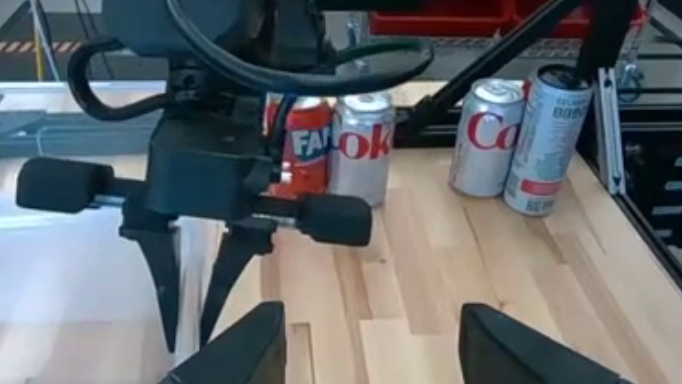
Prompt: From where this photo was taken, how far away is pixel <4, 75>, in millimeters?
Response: about 2744mm

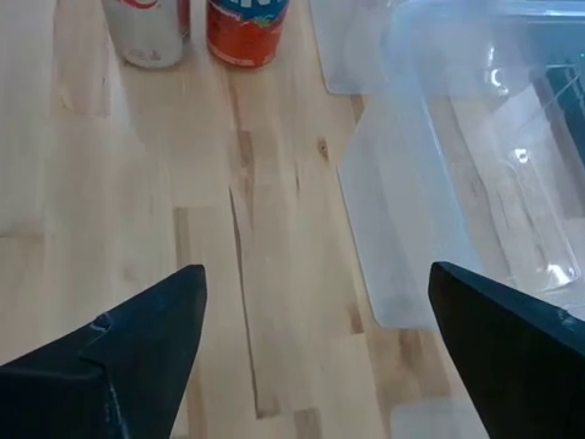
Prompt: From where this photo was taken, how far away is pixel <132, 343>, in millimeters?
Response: about 67mm

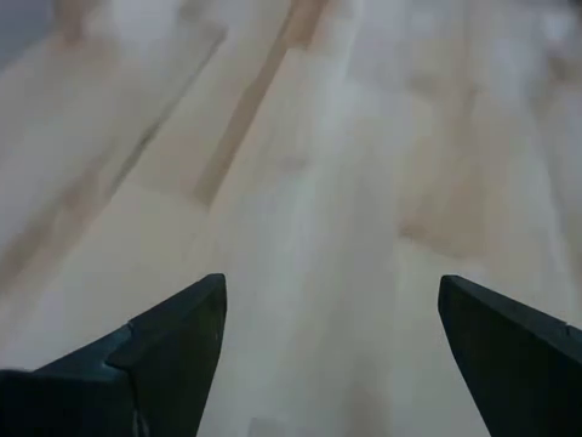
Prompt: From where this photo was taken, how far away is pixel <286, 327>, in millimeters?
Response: about 151mm

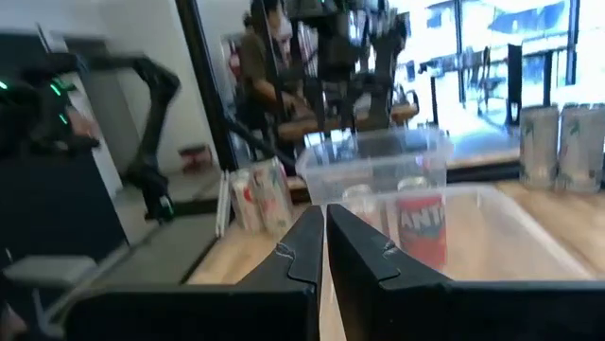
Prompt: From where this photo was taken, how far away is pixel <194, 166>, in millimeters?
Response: about 4509mm

